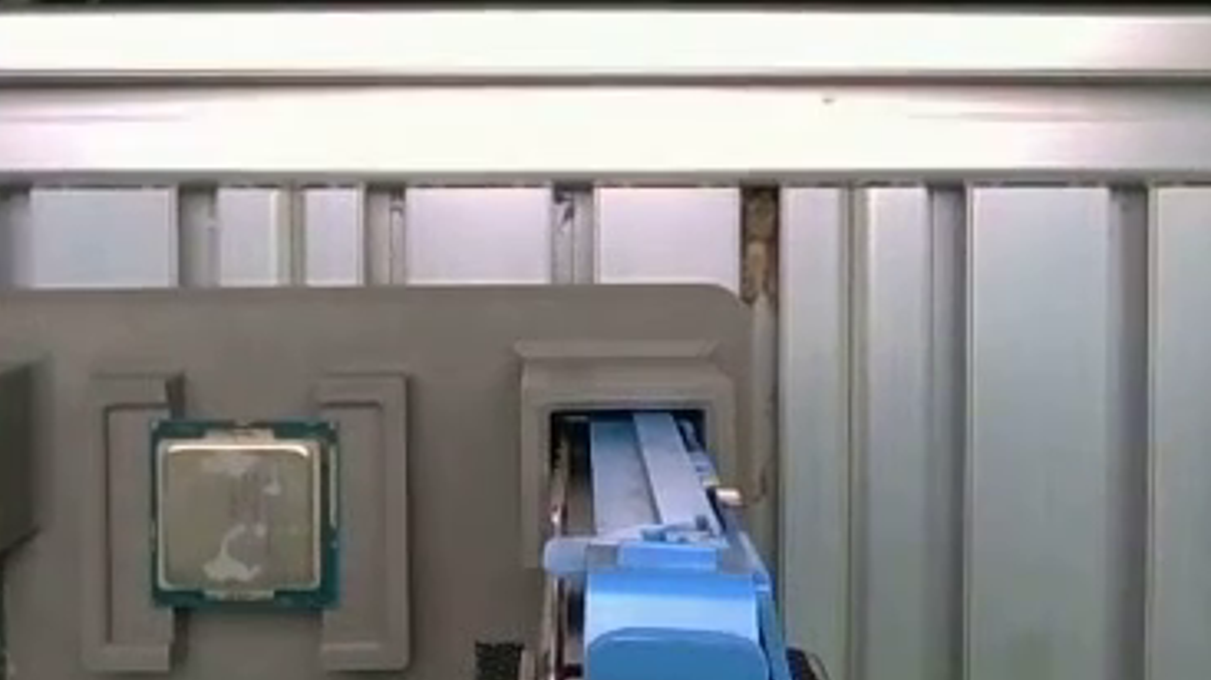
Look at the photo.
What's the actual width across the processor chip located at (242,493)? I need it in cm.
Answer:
About 3.5 centimetres.
